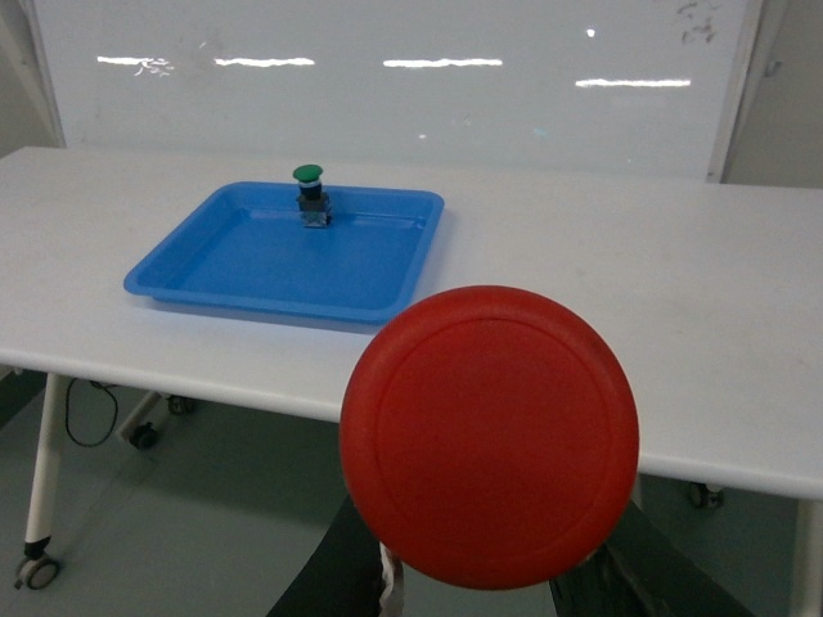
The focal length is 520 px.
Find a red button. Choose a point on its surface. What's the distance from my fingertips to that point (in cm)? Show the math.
Where the fingertips would meet: pixel (467, 440), depth ≈ 10.0 cm
Red button: pixel (489, 438), depth ≈ 6.3 cm
Ahead = object depth - fingertip depth = 6.3 - 10.0 = -3.7 cm
Right of the fingertips ≈ -0.1 cm
Down from the fingertips ≈ -0.8 cm
Straight-line distance = sqrt(ahead^2 + right^2 + down^2) = sqrt((-3.7)^2 + (-0.1)^2 + (-0.8)^2) = 3.8 cm
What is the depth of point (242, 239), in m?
0.674
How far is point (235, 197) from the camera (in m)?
0.727
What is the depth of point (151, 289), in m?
0.559
